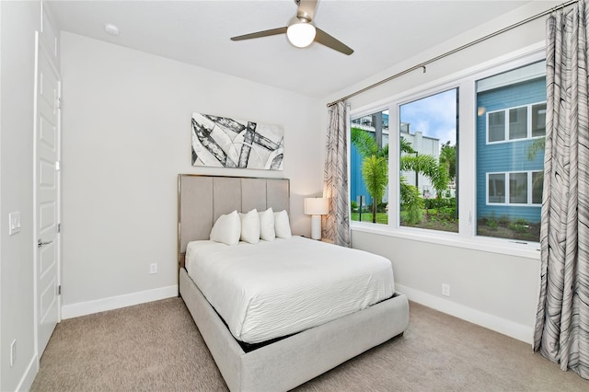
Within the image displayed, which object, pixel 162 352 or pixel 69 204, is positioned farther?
pixel 69 204

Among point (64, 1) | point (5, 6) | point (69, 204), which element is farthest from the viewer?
point (69, 204)

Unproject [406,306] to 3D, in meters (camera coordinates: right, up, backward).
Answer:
(0.95, -0.94, -2.24)

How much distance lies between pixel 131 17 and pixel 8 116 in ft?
5.19

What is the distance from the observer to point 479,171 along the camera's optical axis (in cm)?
268

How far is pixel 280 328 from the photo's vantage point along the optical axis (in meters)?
1.62

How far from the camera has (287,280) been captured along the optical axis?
69.2 inches

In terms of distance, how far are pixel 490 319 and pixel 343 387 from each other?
1.67m

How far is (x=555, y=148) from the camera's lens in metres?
2.02

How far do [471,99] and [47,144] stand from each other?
3925 mm

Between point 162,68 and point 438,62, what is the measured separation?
316 cm

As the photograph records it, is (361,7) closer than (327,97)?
Yes

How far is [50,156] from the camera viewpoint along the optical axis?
2293 mm

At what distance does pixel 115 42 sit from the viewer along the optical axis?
285 cm

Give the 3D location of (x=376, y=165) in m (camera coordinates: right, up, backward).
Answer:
(1.17, 0.44, -3.77)

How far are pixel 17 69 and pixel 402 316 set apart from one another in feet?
10.3

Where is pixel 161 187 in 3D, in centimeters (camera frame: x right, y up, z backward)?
(-158, 10, -314)

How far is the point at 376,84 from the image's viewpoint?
348cm

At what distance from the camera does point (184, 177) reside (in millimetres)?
3193

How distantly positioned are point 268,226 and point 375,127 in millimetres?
2093

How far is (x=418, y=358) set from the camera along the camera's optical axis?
200cm

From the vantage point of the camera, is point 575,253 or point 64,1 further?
point 64,1

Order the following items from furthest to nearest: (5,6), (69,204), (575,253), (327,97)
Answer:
(327,97), (69,204), (575,253), (5,6)
